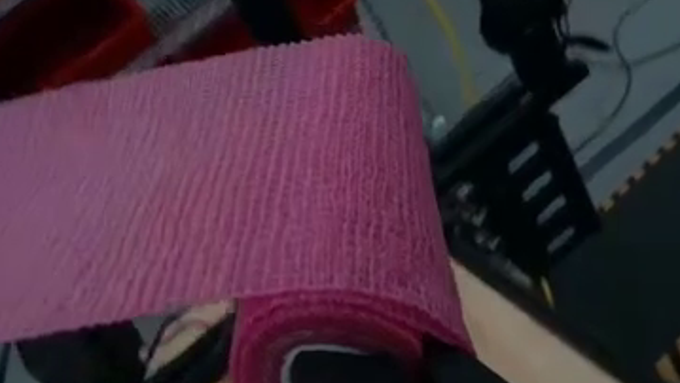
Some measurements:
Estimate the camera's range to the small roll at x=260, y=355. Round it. About 10 centimeters from the camera.
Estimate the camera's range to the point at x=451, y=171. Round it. About 71 centimeters from the camera.
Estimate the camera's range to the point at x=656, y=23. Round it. About 224 centimeters from the camera.
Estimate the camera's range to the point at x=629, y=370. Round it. About 41 centimeters from the camera.
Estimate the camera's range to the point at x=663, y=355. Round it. About 119 centimeters from the camera.
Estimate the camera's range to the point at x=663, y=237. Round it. About 143 centimeters from the camera.
